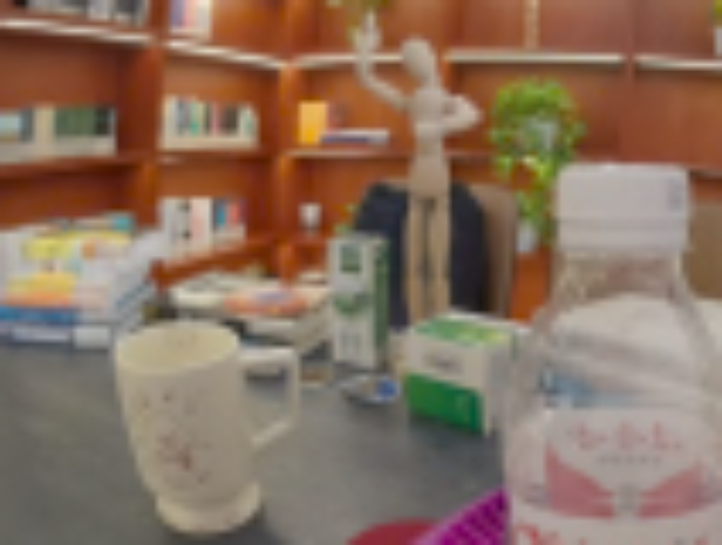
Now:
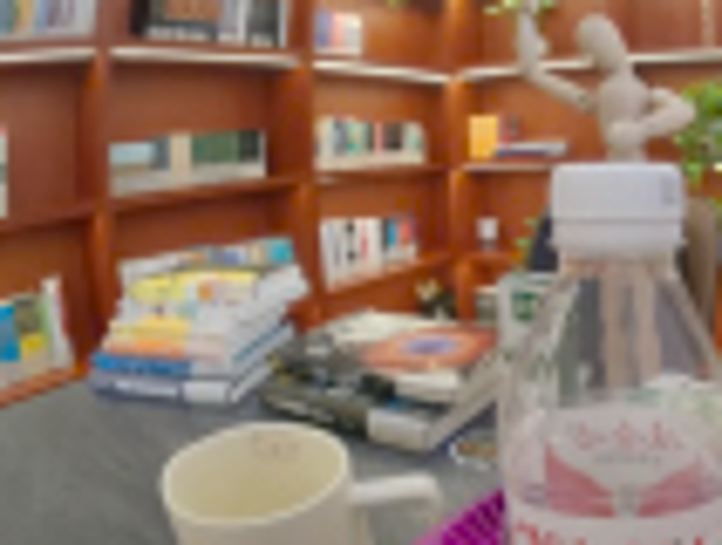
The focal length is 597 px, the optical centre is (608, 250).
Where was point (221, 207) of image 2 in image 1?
[76, 181]
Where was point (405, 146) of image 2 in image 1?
[239, 129]
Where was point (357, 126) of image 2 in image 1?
[198, 106]
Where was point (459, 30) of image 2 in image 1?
[300, 18]
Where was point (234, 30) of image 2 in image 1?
[102, 6]
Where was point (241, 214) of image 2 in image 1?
[92, 189]
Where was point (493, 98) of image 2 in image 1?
[324, 86]
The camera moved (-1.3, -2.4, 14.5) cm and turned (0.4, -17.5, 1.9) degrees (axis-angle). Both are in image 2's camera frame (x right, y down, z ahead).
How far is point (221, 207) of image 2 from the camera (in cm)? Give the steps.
In image 1: (76, 181)
Lens distortion: too large to triangulate
Depth ≈ 169.0 cm
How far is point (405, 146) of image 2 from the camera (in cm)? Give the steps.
In image 1: (239, 129)
Lens distortion: too large to triangulate
Depth ≈ 247.5 cm
